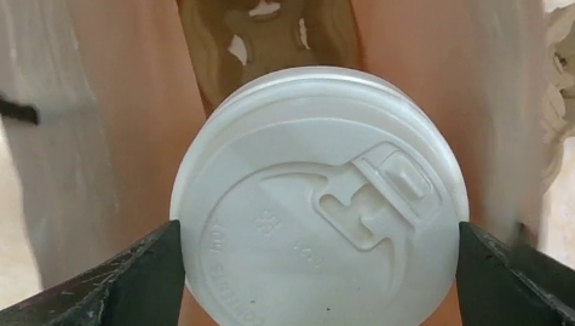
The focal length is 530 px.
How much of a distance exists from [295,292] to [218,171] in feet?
0.130

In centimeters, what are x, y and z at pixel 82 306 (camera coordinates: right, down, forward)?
(-3.3, 2.3, 8.9)

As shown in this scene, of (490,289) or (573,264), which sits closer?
(490,289)

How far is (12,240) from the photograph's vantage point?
33.8cm

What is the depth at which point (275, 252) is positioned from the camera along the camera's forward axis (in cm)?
14.3

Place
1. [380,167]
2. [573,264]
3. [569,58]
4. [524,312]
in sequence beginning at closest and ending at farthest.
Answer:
[524,312] → [380,167] → [569,58] → [573,264]

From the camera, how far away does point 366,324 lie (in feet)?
0.480

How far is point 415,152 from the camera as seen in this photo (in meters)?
0.132

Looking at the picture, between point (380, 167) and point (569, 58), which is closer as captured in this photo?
point (380, 167)

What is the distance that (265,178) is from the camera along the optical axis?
138 mm

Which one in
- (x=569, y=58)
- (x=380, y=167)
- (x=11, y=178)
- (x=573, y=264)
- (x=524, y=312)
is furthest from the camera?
(x=573, y=264)

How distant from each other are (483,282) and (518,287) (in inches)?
0.86

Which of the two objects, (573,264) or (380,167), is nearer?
(380,167)

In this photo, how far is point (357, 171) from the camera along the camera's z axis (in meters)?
0.134

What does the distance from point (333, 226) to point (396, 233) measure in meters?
0.017

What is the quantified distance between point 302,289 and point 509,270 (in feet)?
0.198

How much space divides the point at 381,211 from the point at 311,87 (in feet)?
0.121

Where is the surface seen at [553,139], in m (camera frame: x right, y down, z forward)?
(0.232, -0.020, 0.436)

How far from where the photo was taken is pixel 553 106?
16.93 inches

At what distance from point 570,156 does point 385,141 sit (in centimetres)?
50.4

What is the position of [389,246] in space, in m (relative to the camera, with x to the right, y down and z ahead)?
(0.027, 0.022, 0.137)

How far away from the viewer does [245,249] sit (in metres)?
0.143

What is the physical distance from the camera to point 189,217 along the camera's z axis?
0.143 meters
